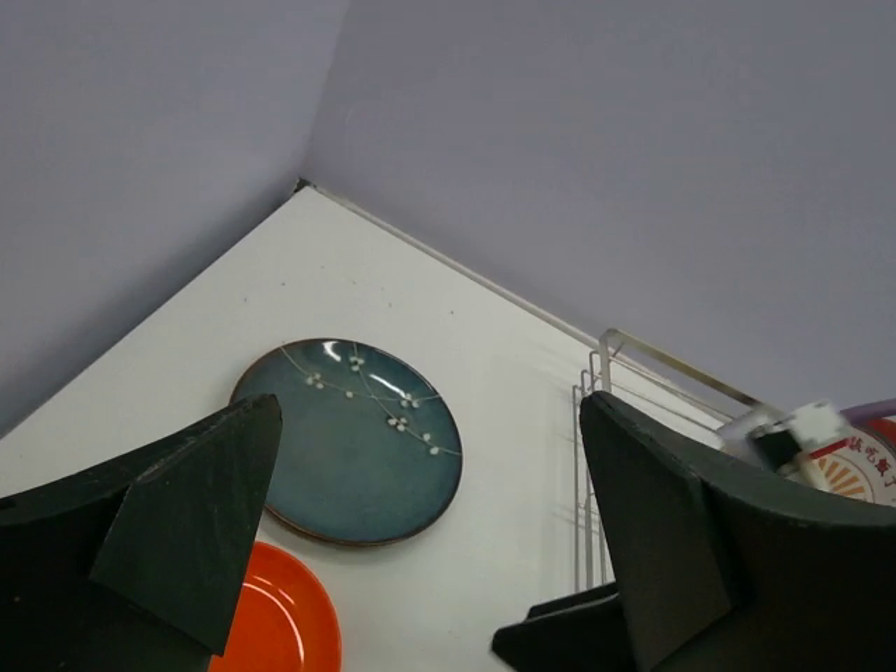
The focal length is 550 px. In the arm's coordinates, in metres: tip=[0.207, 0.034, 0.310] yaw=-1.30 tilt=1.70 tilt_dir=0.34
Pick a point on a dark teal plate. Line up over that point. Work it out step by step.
Dark teal plate: at (368, 461)
Spot straight below the gripper: below the image
Gap right in the image ≈ 0.059 m
Gap up in the image ≈ 0.188 m
Image right, in the arm's axes = (cos(yaw), sin(yaw)) = (cos(-1.30), sin(-1.30)) = (0.267, -0.964)
Image up, in the arm's axes = (-sin(yaw), cos(yaw)) = (0.964, 0.267)
Move = gap right * image right + gap up * image up = 0.059 * (0.267, -0.964) + 0.188 * (0.964, 0.267) = (0.197, -0.007) m
Goal = tip + move = (0.207, 0.034) + (0.197, -0.007) = (0.404, 0.027) m
Length of the move = sqrt(0.197^2 + (-0.007)^2) = 0.197 m
Lined up already (within 0.02 m)? 0.197 >= 0.02, so no
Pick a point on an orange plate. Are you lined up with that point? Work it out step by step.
Orange plate: at (284, 630)
Spot straight below the gripper: below the image
Gap right in the image ≈ 0.019 m
Gap up in the image ≈ 0.041 m
Image right, in the arm's axes = (cos(yaw), sin(yaw)) = (cos(-1.30), sin(-1.30)) = (0.267, -0.964)
Image up, in the arm's axes = (-sin(yaw), cos(yaw)) = (0.964, 0.267)
Move = gap right * image right + gap up * image up = 0.019 * (0.267, -0.964) + 0.041 * (0.964, 0.267) = (0.045, -0.007) m
Goal = tip + move = (0.207, 0.034) + (0.045, -0.007) = (0.252, 0.027) m
Length of the move = sqrt(0.045^2 + (-0.007)^2) = 0.046 m
Lined up (within 0.02 m)? 0.046 >= 0.02, so no
